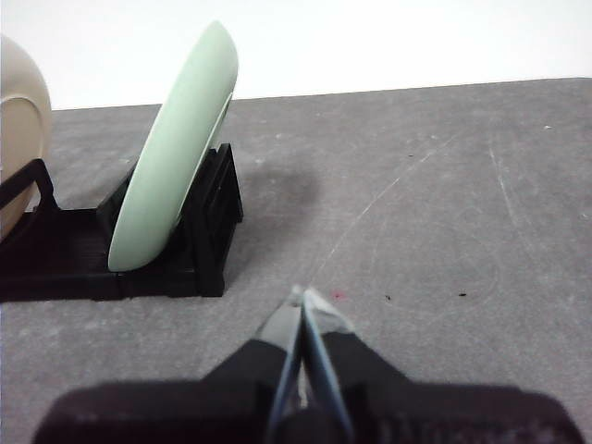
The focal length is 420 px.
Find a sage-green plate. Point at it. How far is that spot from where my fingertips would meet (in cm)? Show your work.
Where the fingertips would meet: at (303, 301), depth ~ 13.4 cm
Sage-green plate: at (190, 117), depth ~ 23.3 cm
Forward = object depth - fingertip depth = 23.3 - 13.4 = 9.9 cm
Right of the fingertips ~ -6.3 cm
Down from the fingertips ~ -8.3 cm
Total distance = sqrt(forward**2 + right**2 + down**2) = sqrt(9.9**2 + (-6.3)**2 + (-8.3)**2) = 14.4 cm
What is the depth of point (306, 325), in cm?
10.8
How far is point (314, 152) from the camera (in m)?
0.526
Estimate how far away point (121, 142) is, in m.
0.601
